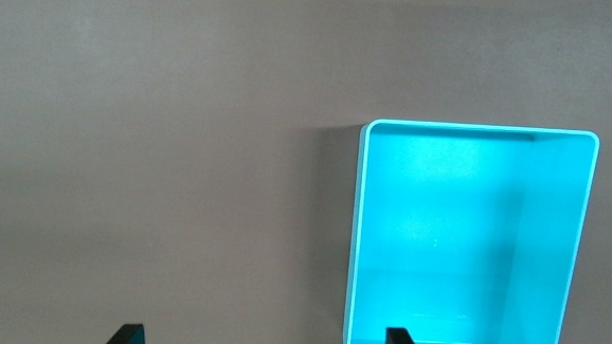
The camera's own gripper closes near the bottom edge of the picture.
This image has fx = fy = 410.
Measured at the fingertips, my distance to the turquoise bin at column 470, row 211 is 415 mm.
